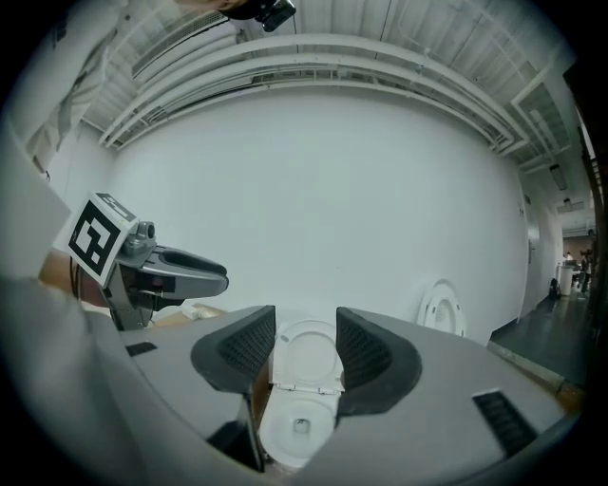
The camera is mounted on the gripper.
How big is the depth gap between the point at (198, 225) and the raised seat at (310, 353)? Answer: 36.8 centimetres.
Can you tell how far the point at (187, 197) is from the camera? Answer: 99.4 centimetres.
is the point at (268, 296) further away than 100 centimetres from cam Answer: No.
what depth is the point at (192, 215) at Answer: 96.6 centimetres.
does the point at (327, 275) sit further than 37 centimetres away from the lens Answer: Yes.
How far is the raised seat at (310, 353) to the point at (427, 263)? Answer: 91.5 centimetres.
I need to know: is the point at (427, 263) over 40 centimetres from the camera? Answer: Yes.
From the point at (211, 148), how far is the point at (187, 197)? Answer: 49.6 centimetres.
